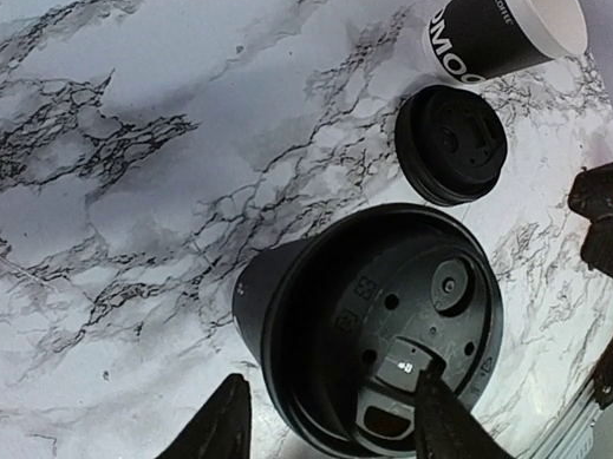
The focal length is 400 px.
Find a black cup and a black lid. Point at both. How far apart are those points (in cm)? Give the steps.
Black cup: at (383, 299), depth ≈ 10.7 cm
Black lid: at (451, 143), depth ≈ 26.3 cm
Difference across the image ≈ 9.1 cm
Depth difference = 26.3 - 10.7 = 15.6 cm
Straight-line distance = √(difference across the image² + depth difference²) = √(9.1² + 15.6²) = 18.1 cm
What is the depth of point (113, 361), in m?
0.171
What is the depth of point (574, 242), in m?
0.370
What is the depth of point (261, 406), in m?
0.201
